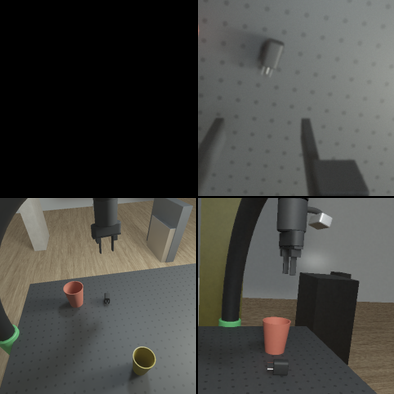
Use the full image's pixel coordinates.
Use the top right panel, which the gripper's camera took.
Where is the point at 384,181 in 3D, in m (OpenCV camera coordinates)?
(0.167, 0.158, 0.480)

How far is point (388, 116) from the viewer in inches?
16.97

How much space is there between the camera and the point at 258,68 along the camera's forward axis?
15.12 inches

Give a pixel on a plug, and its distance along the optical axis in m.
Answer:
(272, 55), 0.340 m

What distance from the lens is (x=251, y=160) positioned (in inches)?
17.45

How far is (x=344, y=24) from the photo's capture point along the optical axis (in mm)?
369

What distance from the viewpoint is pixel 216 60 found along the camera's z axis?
1.228 ft

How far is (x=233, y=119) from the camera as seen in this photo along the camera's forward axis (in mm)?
412

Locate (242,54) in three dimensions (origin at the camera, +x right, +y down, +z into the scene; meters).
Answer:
(-0.084, -0.070, 0.374)

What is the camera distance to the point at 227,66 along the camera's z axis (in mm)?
379

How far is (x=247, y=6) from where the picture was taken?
13.74 inches
